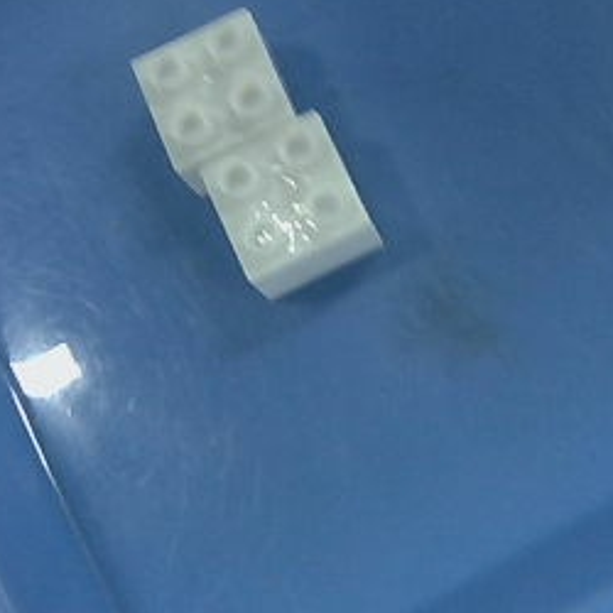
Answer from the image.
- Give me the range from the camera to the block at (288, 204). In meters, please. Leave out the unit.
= 0.267
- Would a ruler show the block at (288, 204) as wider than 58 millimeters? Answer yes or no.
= No
